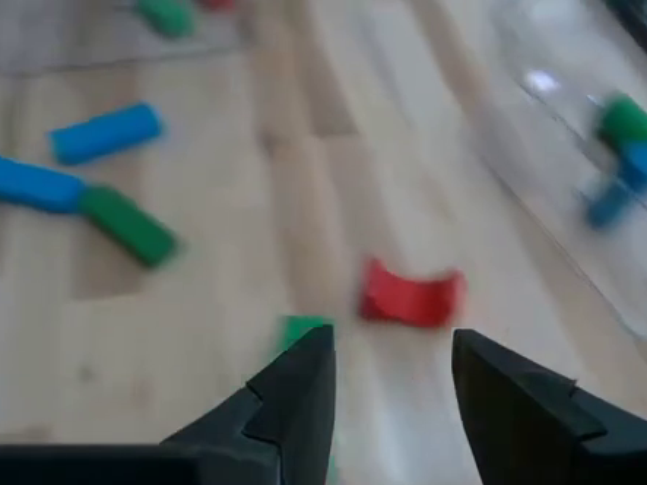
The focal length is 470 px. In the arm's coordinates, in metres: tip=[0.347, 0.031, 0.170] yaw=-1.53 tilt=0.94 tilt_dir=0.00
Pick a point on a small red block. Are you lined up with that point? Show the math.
Small red block: pixel (419, 304)
Going straight down, the gripper lands at: (354, 476)
Gap right in the picture: about 0.040 m
Gap up in the picture: about 0.100 m
Picture right, in the arm's axes = (cos(yaw), sin(yaw)) = (cos(-1.53), sin(-1.53)) = (0.041, -0.999)
Picture up, in the arm's axes = (-sin(yaw), cos(yaw)) = (0.999, 0.041)
Move = gap right * picture right + gap up * picture up = 0.040 * (0.041, -0.999) + 0.100 * (0.999, 0.041) = (0.102, -0.036) m
Target = tip + move = (0.347, 0.031) + (0.102, -0.036) = (0.449, -0.005) m
Distance to move = sqrt(0.102^2 + (-0.036)^2) = 0.108 m
Lined up (within 0.02 m)? 0.108 >= 0.02, so no
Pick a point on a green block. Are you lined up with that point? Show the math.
Green block: pixel (114, 212)
Going straight down, the gripper lands at: (354, 476)
Gap right in the picture: about -0.162 m
Gap up in the picture: about 0.155 m
Picture right, in the arm's axes = (cos(yaw), sin(yaw)) = (cos(-1.53), sin(-1.53)) = (0.041, -0.999)
Picture up, in the arm's axes = (-sin(yaw), cos(yaw)) = (0.999, 0.041)
Move = gap right * picture right + gap up * picture up = -0.162 * (0.041, -0.999) + 0.155 * (0.999, 0.041) = (0.148, 0.168) m
Target = tip + move = (0.347, 0.031) + (0.148, 0.168) = (0.495, 0.199) m
Distance to move = sqrt(0.148^2 + 0.168^2) = 0.224 m
Lined up (within 0.02 m)? 0.224 >= 0.02, so no
